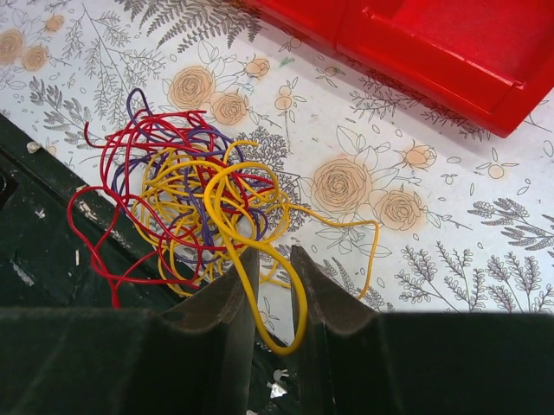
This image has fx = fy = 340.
left/right shift for the floral cloth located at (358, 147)	2.3 in to the right
